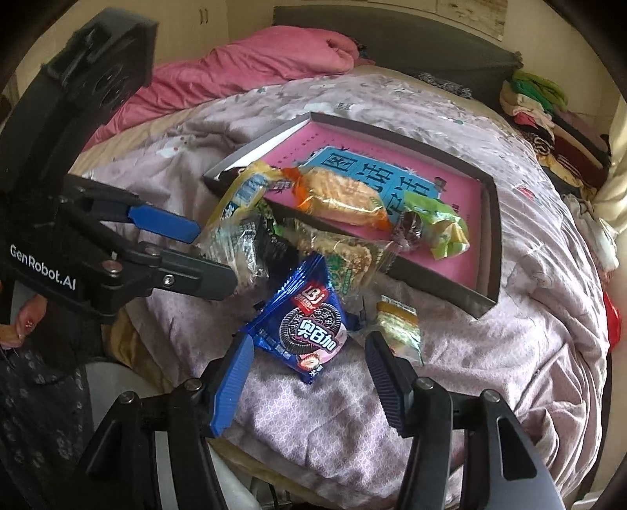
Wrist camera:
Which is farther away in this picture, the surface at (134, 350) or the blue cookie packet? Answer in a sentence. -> Of the pair the surface at (134, 350) and the blue cookie packet, the one farther out is the surface at (134, 350).
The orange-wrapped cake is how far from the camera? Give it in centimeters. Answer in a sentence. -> The z-distance from the camera to the orange-wrapped cake is 17.4 cm.
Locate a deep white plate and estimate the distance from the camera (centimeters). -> I'd need a view that shows the deep white plate, and this one doesn't.
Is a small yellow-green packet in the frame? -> Yep.
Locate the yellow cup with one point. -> This image doesn't seem to have a yellow cup in it.
